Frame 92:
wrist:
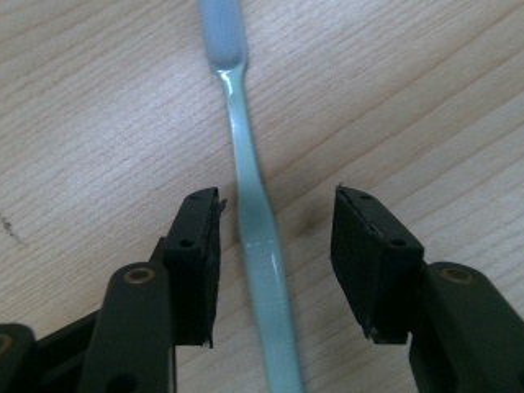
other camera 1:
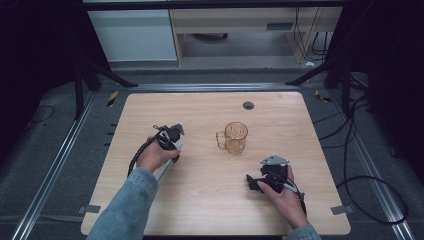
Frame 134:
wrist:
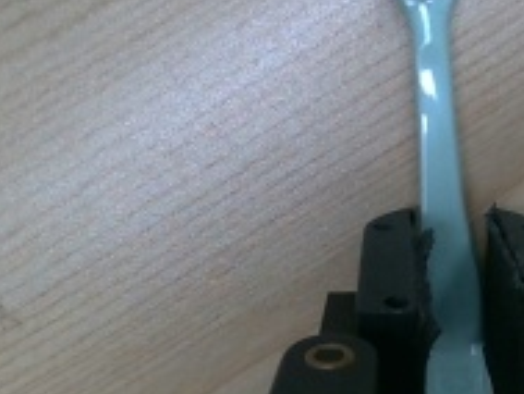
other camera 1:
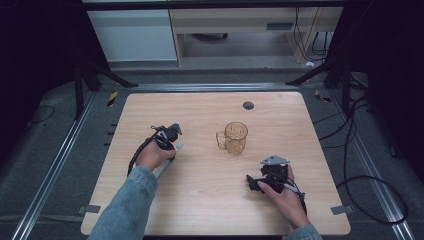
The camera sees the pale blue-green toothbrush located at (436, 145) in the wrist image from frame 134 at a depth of 10.1 cm.
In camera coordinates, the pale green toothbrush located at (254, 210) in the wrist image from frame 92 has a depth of 11.8 cm.
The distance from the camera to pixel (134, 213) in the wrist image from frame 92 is 12.2 cm.
